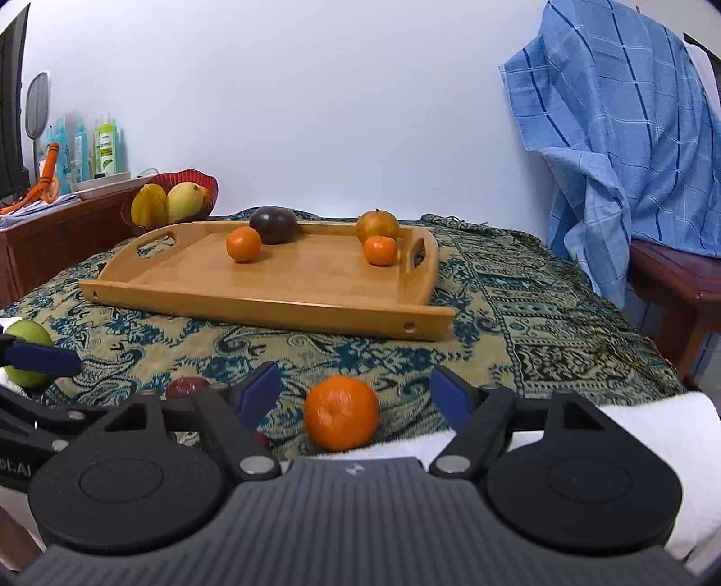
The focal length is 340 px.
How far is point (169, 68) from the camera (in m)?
0.68
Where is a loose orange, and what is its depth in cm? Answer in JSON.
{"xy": [341, 413], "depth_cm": 15.8}
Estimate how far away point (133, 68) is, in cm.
67.7
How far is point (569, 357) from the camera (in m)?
0.23
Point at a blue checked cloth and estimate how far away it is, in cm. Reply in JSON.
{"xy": [622, 135], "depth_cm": 47.4}
